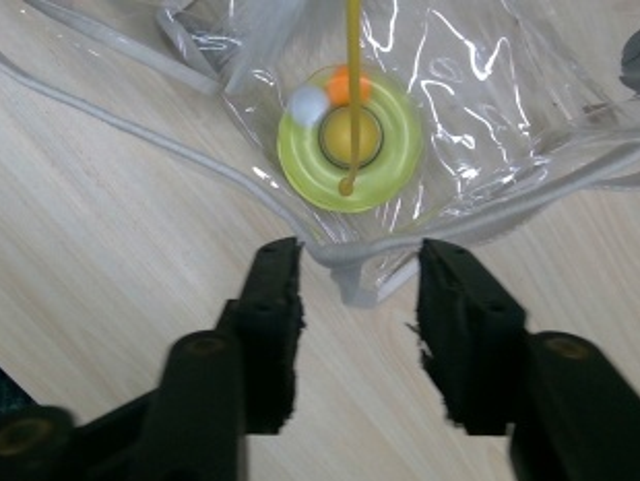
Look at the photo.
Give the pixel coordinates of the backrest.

I'd need a view that shows the backrest, and this one doesn't.

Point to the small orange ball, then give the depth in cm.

(349, 85), 26.3 cm

